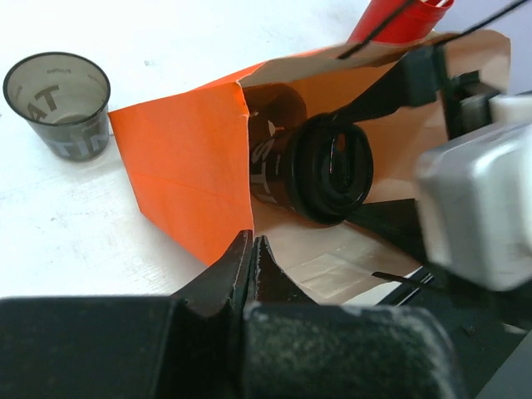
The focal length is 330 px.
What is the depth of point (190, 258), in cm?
36.9
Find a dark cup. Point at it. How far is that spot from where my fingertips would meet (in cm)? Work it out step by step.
Where the fingertips would meet: at (253, 241), depth ≈ 14.9 cm
Dark cup: at (58, 91), depth ≈ 35.1 cm
Ahead = object depth − fingertip depth = 35.1 − 14.9 = 20.2 cm
Right of the fingertips ≈ -21.8 cm
Down from the fingertips ≈ -13.9 cm
Total distance = √(ahead² + right² + down²) = √(20.2² + (-21.8)² + (-13.9)²) = 32.8 cm
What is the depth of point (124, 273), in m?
0.342
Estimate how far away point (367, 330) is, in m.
0.031
